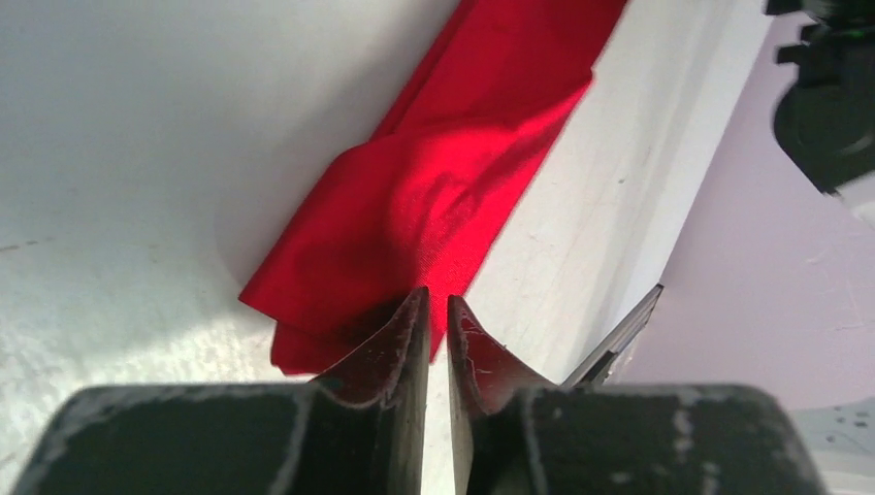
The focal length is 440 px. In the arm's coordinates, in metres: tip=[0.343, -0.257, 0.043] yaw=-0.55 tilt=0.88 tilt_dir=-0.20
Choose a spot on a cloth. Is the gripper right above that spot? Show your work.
Cloth: pixel (399, 219)
Spot straight below the gripper: (406, 285)
Error right in the picture ≈ 0.000 m
Error up in the picture ≈ 0.026 m
Picture right, in the arm's axes = (cos(yaw), sin(yaw)) = (cos(-0.55), sin(-0.55)) = (0.853, -0.523)
Picture up, in the arm's axes = (-sin(yaw), cos(yaw)) = (0.523, 0.853)
Move = error right × picture right + error up × picture up = 0.000 × (0.853, -0.523) + 0.026 × (0.523, 0.853) = (0.014, 0.022) m
Goal = tip + move = (0.343, -0.257) + (0.014, 0.022) = (0.357, -0.235) m
Length of the move = √(0.014² + 0.022²) = 0.026 m
Lined up (within 0.02 m)? 0.026 ≥ 0.02, so no
